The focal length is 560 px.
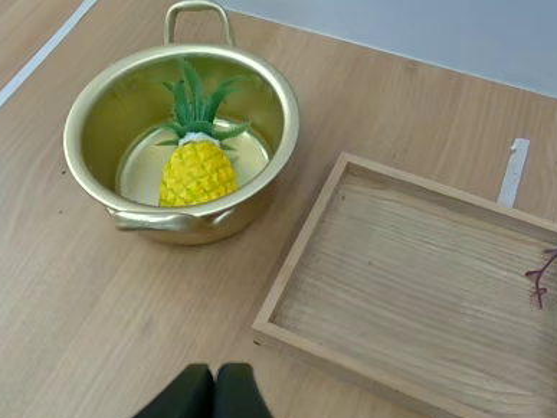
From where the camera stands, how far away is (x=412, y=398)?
13.12 inches

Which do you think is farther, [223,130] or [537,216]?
[223,130]

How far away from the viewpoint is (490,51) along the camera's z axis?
19.19 inches

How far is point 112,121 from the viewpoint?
44.0 centimetres

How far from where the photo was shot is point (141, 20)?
574mm

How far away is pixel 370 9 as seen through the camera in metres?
0.506

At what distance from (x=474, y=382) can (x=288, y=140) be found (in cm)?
19.9

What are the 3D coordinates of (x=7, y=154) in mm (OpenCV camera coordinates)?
(-232, -46, 482)

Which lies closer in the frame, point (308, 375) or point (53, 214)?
point (308, 375)

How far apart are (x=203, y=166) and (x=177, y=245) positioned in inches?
2.75

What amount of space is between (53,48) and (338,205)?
0.335m

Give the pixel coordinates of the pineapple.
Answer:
[192,166]

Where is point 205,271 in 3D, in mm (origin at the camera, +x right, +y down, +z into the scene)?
(-54, 46, 411)

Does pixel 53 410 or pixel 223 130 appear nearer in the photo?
pixel 53 410

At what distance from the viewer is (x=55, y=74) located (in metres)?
0.535

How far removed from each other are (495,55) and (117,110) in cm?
32.4

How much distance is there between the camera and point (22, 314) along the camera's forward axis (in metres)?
0.397

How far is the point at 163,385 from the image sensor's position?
1.194 feet
